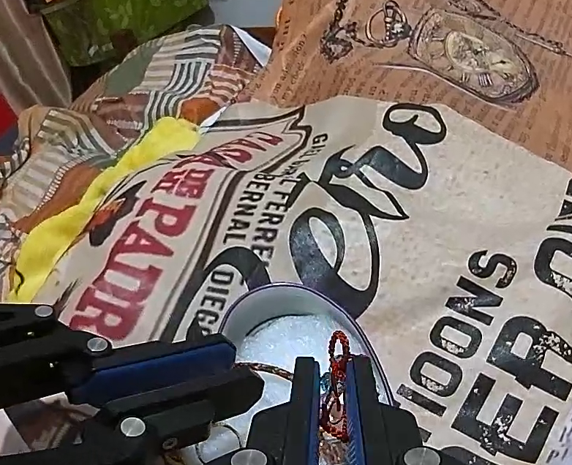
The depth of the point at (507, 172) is 252 millimetres.
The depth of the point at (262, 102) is 422 millimetres.
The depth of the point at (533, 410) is 161 millimetres.
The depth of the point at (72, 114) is 832 millimetres.
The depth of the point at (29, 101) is 1509 millimetres.
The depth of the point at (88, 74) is 1563 millimetres.
